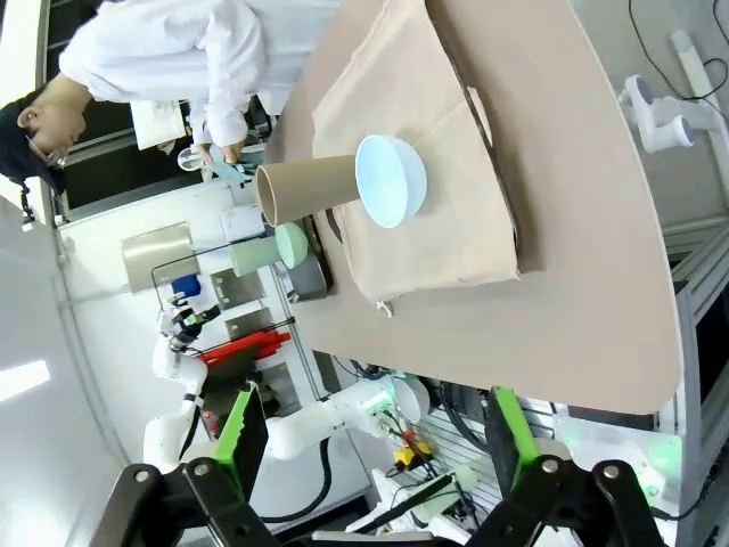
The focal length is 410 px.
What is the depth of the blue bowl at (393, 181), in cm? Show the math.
Physical size ≈ 10.7 cm
Edge pixels: (391, 137), (391, 227)
Size in pixels = 227 − 137 = 90 px
Distance = focal length × physical size ÷ size in pixels = 410 × 10.7 ÷ 90 = 48.7 cm
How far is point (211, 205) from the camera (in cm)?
443.8
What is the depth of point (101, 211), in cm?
399.8
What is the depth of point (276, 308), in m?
4.68
